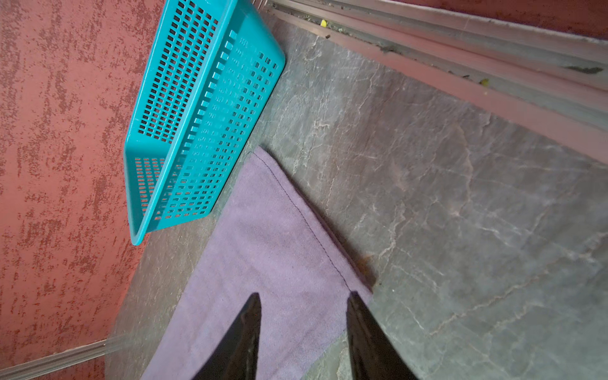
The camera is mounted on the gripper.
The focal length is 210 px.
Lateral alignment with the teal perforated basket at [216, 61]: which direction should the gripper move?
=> left
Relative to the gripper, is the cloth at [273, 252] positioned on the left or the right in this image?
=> left
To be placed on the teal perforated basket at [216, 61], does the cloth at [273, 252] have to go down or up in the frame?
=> up
